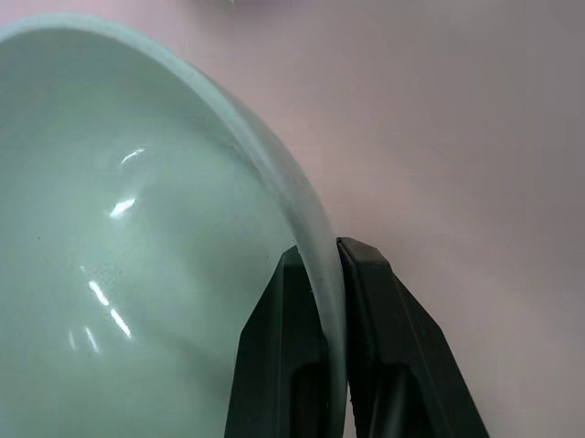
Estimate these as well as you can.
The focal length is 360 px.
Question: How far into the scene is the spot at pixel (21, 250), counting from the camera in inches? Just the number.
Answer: 5.2

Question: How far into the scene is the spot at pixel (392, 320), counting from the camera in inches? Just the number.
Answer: 2.5

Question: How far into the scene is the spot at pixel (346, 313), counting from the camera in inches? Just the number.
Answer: 2.8

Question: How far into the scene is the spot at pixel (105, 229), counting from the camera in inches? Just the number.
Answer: 5.2

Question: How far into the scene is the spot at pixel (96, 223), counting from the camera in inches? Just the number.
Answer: 5.2

